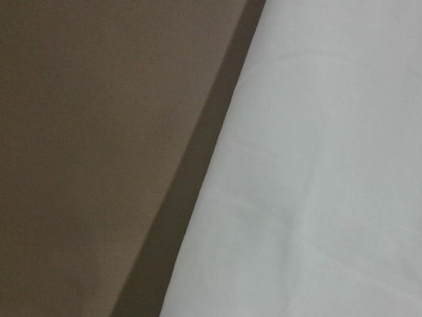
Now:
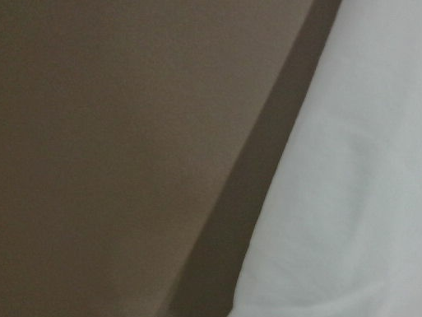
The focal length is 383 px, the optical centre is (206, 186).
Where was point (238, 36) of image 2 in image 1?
[152, 108]
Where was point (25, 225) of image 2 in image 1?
out of view
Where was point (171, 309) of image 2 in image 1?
out of view
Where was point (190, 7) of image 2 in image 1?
[108, 85]
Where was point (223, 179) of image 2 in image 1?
[145, 233]
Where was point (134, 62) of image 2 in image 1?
[58, 137]
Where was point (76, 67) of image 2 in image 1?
[4, 144]
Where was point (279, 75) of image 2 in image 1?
[191, 139]
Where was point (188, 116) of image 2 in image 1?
[111, 180]
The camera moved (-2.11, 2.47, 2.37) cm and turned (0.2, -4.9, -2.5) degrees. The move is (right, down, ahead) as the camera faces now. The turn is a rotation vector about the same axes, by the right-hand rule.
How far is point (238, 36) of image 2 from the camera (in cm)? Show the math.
Match in image 1: (152, 108)
Lens distortion: small
Corrected for the turn = (152, 108) rotated by (-0.2, 4.9, 2.5) degrees = (188, 108)
Shift in y = 108 - 36 = 72 px
Pixels from centre = 108 - 186 = -78 px
Depth = (focal length * move down - pixels from centre * move ahead) / shift = (383 * 2.47 - (-78) * 2.37) / 72 = (946.01 - (-184.86)) / 72 = 1130.87 / 72 = 15.7 cm
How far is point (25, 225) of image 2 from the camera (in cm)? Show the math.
Match in image 1: out of view, so can't triangulate
Depth: about 14.6 cm
